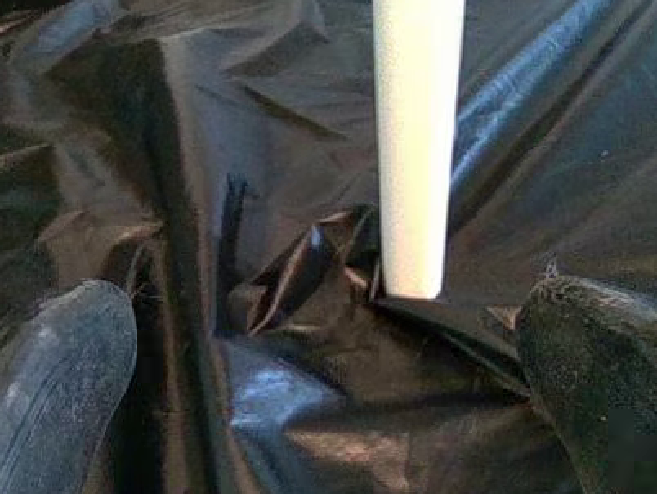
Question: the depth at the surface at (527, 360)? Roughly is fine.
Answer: 0.10 meters.

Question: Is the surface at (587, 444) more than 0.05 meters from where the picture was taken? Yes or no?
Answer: Yes.

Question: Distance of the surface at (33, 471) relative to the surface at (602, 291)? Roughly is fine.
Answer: 0.07 meters.

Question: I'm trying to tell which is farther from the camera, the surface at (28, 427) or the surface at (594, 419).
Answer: The surface at (594, 419).

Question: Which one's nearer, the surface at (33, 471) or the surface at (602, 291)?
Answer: The surface at (33, 471).

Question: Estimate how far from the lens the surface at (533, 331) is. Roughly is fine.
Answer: 0.10 meters.

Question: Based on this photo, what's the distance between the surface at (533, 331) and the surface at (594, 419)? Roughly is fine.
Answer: 0.02 meters.

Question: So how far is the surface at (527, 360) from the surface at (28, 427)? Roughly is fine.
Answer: 0.07 meters.

